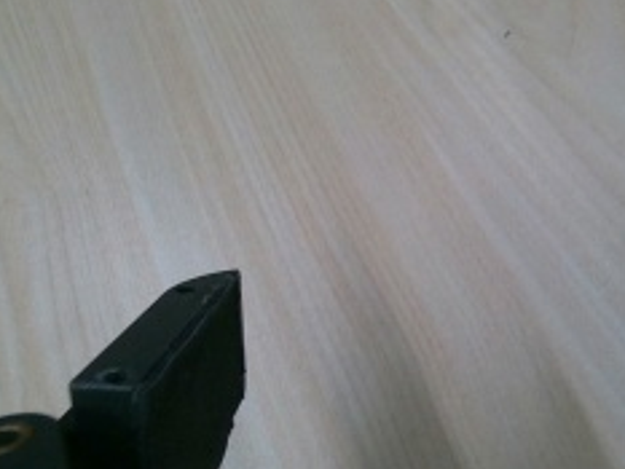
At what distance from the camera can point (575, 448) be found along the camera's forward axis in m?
0.118

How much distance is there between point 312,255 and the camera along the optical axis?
5.95 inches

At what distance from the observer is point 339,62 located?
0.175 metres

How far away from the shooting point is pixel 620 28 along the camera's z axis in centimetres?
15.7

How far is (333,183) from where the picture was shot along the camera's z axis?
0.158 meters

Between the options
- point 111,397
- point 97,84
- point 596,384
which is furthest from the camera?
point 97,84

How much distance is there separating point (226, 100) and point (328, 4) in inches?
1.76

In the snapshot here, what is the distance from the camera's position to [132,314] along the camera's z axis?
6.15 inches

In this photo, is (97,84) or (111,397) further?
(97,84)

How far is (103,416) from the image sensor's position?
6.7cm

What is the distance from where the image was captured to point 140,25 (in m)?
0.199

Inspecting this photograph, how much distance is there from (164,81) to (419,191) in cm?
8.8

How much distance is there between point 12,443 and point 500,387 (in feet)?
0.318

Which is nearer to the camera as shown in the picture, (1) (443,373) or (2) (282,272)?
(1) (443,373)

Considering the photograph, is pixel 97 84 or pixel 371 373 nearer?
pixel 371 373

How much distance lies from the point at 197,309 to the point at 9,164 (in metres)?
0.128

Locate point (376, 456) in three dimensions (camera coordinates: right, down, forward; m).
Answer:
(0.015, 0.050, 0.127)

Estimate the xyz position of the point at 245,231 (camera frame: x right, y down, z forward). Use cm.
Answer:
(-1.7, -0.1, 15.8)

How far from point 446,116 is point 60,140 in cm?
11.5

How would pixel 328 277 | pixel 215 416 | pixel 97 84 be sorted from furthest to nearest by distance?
pixel 97 84
pixel 328 277
pixel 215 416

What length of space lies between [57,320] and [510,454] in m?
0.119

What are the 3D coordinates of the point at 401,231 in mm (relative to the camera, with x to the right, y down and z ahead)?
(23, -1, 148)

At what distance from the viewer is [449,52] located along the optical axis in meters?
0.167
